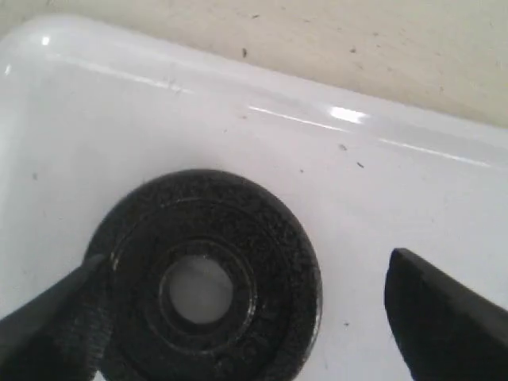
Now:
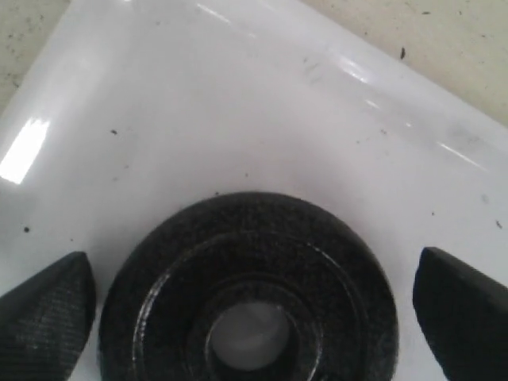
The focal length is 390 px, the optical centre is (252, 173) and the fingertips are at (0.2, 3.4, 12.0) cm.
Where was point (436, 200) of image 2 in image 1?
[304, 160]
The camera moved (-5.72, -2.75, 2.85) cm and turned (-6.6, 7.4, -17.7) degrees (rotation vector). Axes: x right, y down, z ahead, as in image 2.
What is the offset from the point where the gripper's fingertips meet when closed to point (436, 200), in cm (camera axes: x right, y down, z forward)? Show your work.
In image 1: (304, 160)
Lens distortion: small
Without the rotation = (304, 160) rotated by (6.6, -7.4, 17.7) degrees = (263, 124)
Disparity in x = 263 - 436 = -173 px
Pixels from centre = 263 - 252 = 11 px
Depth = (focal length · move right - pixels from centre · move ahead) / disparity = (390 · (-5.72) - 11 · 2.85) / (-173) = (-2230.8 - 31.35) / (-173) = -2262.15 / (-173) = 13.1 cm
Right of the camera = (x - centre x) · depth / focal length = (436 - 252) · 13.1 / 390 = 6.2 cm
Down from the camera = (y - centre y) · depth / focal length = (200 - 173) · 13.1 / 390 = 0.9 cm
From the fingertips = (right, down, depth) - fingertips = (6.2, 0.9, 13.1) - (0.2, 3.4, 12.0) = (6.0, -2.5, 1.1) cm
Between the fingers? no
